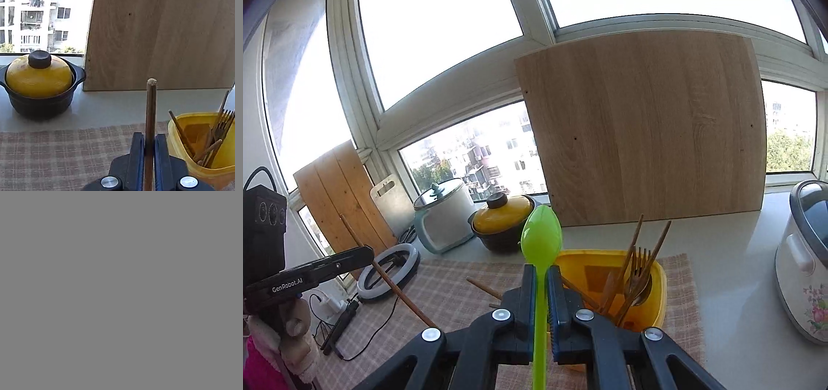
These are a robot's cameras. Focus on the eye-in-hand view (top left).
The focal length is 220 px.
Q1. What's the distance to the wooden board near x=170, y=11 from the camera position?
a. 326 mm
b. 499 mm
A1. b

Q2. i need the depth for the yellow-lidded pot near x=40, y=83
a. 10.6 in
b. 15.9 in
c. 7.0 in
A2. b

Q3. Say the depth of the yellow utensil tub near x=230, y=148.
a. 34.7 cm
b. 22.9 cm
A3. a

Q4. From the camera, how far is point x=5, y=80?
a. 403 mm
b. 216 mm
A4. a

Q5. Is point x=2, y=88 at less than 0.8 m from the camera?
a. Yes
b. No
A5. a

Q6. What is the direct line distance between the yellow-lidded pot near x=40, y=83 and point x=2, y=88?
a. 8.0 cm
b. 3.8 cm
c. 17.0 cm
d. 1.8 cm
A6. c

